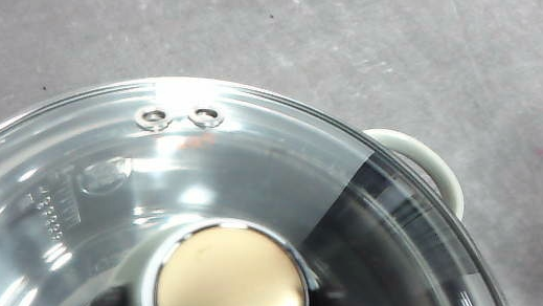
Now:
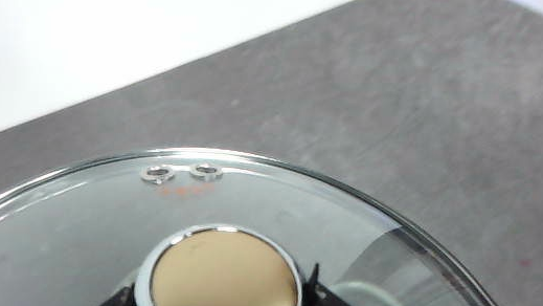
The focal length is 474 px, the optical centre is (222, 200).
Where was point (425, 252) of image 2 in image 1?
moved
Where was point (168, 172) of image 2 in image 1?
moved
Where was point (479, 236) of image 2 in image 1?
[493, 117]
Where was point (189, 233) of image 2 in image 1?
moved
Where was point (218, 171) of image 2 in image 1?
moved
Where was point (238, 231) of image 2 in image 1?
moved
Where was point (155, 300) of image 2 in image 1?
moved
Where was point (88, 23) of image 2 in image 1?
out of view
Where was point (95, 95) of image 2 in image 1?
out of view
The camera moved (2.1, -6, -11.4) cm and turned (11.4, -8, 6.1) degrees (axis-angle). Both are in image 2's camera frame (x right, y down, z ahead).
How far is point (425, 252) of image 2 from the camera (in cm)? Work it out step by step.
Match in image 1: it moved, so can't triangulate
Depth by eye ~ 19.6 cm
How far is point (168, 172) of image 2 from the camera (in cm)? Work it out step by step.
Match in image 1: it moved, so can't triangulate
Depth by eye ~ 22.2 cm
